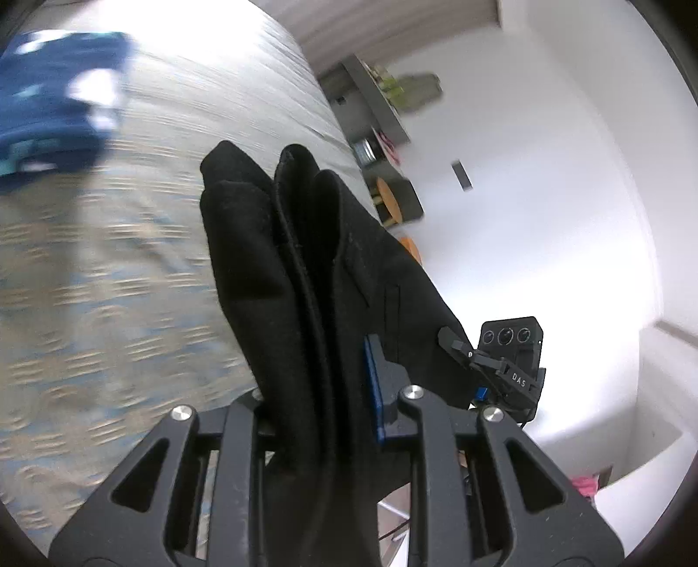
If I'm looking through this camera, how far away is the patterned bed seen at [109, 279], in millimetres? A rough figure will do. Spell it out.
one hundred seventy-one millimetres
If I'm looking through this camera, how far away is the spot at pixel [469, 166], in millimetres? A rough figure will do. Spell it out.
two thousand forty-three millimetres
If I'm looking through this camera, how far away is the spot at pixel [241, 120], in millimetres? A rough figure will do. Spell it out.
four hundred sixty-five millimetres
If I'm looking through this camera, how far away is the spot at pixel [461, 197], in millimetres? A rough figure will do. Spell it out.
two thousand one hundred five millimetres
